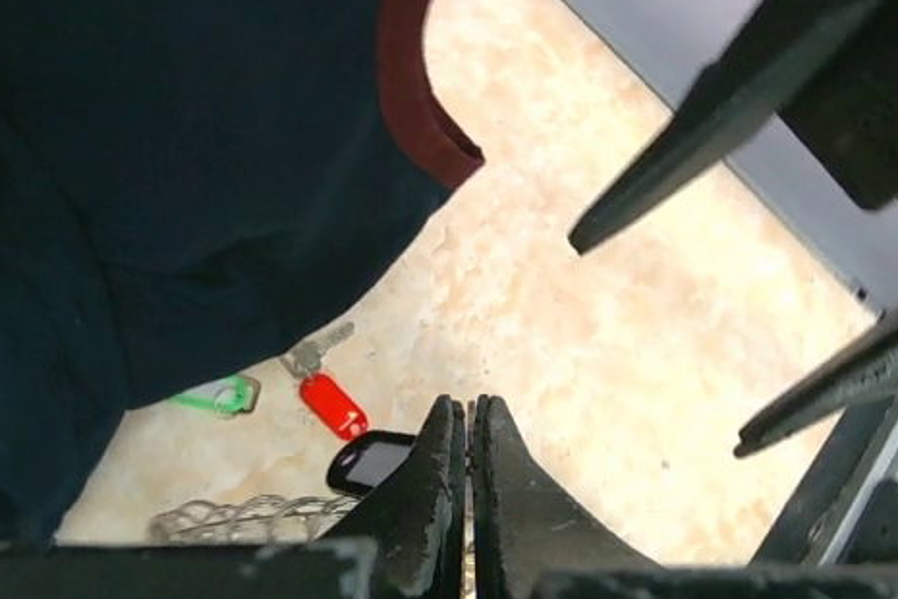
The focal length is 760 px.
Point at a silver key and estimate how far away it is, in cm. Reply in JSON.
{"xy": [308, 364], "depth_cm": 45.7}
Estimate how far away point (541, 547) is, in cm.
7.7
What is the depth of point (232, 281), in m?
0.378
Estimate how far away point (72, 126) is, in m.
0.332
